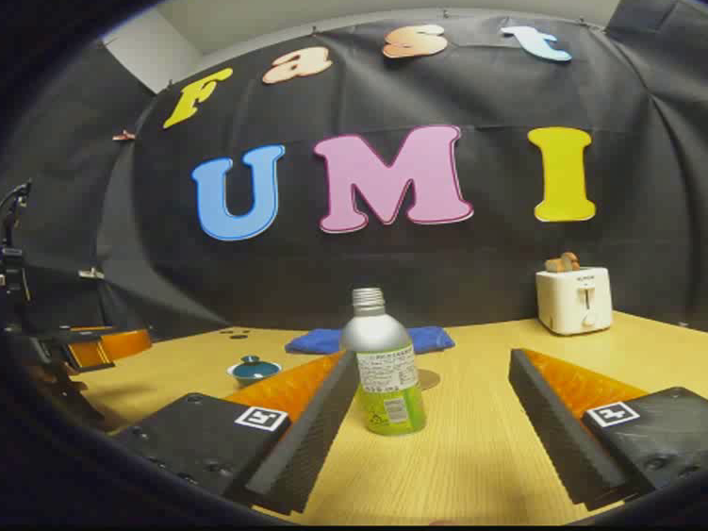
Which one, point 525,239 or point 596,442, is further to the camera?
point 525,239

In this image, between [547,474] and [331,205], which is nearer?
[547,474]

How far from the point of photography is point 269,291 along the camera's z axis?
0.84 m

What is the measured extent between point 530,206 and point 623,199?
0.27 m

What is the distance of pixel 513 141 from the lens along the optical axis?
61.7cm

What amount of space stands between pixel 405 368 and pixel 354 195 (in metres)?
0.57

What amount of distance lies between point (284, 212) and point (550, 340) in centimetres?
71.4

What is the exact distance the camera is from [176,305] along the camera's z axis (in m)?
0.87

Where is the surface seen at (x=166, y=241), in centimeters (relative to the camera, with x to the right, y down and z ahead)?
(-59.7, -8.1, 83.6)

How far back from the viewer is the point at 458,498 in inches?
5.67

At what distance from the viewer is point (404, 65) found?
689 millimetres

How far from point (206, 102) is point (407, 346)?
3.436 feet

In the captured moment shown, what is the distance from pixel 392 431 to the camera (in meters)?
0.25

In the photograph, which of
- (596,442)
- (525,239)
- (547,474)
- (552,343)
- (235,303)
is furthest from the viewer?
(235,303)

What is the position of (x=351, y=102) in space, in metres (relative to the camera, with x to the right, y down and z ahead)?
(-0.030, -0.497, 0.735)

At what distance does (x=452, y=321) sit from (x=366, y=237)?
30.7cm

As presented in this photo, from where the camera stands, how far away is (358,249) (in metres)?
0.75

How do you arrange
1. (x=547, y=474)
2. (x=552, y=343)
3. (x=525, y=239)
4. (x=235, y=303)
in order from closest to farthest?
(x=547, y=474), (x=552, y=343), (x=525, y=239), (x=235, y=303)

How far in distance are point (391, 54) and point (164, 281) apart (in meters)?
1.02

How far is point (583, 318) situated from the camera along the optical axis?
0.43 meters

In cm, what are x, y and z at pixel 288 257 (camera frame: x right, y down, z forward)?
(-17.7, -2.4, 81.6)

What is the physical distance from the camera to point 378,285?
744mm

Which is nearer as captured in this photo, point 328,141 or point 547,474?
point 547,474
